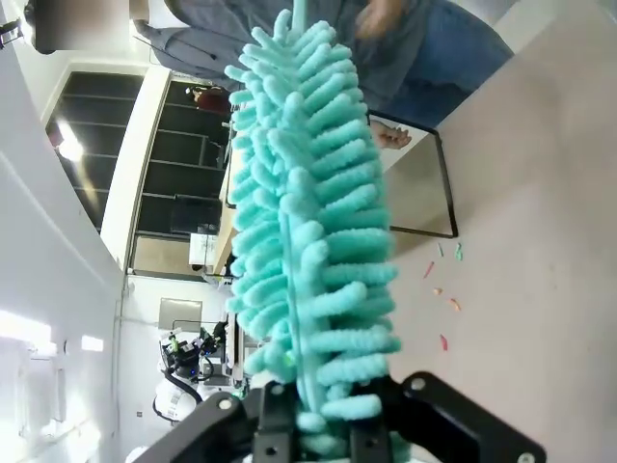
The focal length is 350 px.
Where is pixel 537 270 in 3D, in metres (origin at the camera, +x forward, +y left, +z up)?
(0.368, -0.290, -0.035)

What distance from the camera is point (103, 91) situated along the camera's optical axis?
4138 millimetres

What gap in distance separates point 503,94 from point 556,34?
5.07 inches

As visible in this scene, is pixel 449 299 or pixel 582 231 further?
pixel 449 299

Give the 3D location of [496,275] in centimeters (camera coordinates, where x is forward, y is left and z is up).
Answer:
(43.1, -26.4, -4.5)

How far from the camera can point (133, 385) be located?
13.355ft

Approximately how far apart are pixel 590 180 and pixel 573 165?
32mm

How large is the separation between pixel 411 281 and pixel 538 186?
30.1 centimetres

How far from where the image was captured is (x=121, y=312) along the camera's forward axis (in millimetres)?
4163

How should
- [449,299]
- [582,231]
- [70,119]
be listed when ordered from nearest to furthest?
[582,231]
[449,299]
[70,119]

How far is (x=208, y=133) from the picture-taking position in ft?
15.190

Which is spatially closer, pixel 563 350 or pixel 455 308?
pixel 563 350

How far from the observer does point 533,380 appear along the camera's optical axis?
0.349 metres

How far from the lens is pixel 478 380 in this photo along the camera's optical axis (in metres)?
0.435

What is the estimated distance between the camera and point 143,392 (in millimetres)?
4098

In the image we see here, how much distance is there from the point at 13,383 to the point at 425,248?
127.10 inches

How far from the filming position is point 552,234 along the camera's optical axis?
13.72 inches
